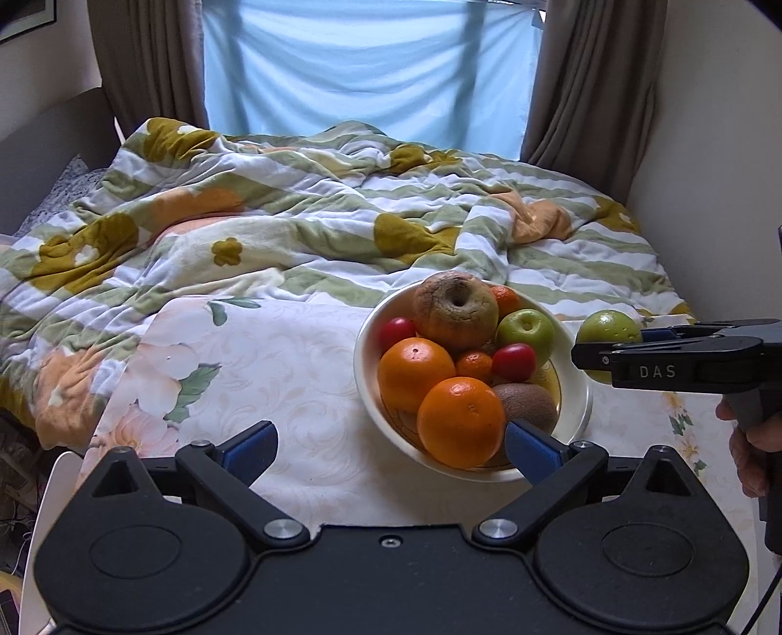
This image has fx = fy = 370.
The small green apple at (528,327) is where the cream ceramic bowl at (397,426) has to end up. Which way does it move, left or right?

right

camera fixed. does the kiwi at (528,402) move left or right to get centred horizontally?

left

The cream ceramic bowl at (397,426) is the goal: which vertical direction on screen gets the small green apple at (528,327) there?

down

To get to the wrinkled brown apple at (454,309), does the cream ceramic bowl at (397,426) need to travel up or down in the frame?

up

Is a gripper opening of 5 centimetres too small to fit around the wrinkled brown apple at (454,309)?

yes

Is a gripper opening of 3 centimetres wide enough to fit around the large round orange at (460,419)?

no

